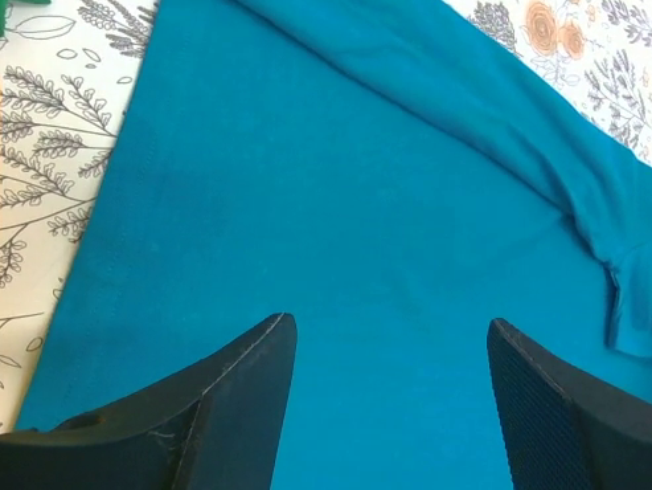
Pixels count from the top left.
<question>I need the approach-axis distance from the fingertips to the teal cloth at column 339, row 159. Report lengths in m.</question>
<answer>0.137</answer>
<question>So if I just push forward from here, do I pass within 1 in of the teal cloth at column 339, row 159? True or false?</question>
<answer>False.</answer>
